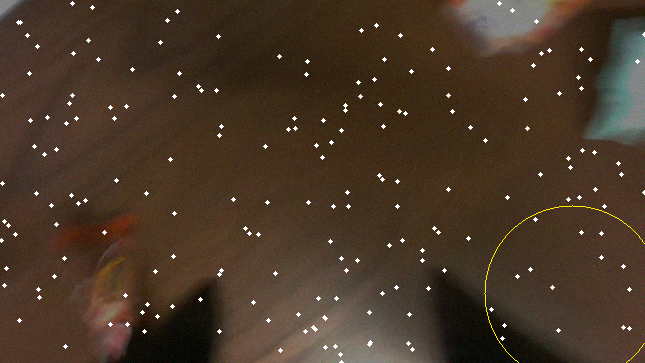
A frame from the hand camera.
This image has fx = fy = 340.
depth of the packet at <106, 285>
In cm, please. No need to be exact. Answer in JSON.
{"answer_cm": 26}
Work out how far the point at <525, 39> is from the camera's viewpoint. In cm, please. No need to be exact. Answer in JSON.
{"answer_cm": 25}
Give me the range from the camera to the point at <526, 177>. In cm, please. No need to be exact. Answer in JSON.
{"answer_cm": 27}
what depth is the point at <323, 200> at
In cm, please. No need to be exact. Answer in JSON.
{"answer_cm": 26}
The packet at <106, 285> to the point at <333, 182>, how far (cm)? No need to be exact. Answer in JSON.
{"answer_cm": 19}
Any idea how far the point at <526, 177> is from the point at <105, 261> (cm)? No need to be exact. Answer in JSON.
{"answer_cm": 33}
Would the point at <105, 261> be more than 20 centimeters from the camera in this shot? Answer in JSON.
{"answer": true}
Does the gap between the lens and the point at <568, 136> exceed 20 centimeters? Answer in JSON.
{"answer": true}
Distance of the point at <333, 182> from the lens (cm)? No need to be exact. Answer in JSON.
{"answer_cm": 26}
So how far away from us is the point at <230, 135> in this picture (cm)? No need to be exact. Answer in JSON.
{"answer_cm": 26}
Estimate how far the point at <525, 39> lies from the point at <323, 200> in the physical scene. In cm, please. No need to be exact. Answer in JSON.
{"answer_cm": 19}
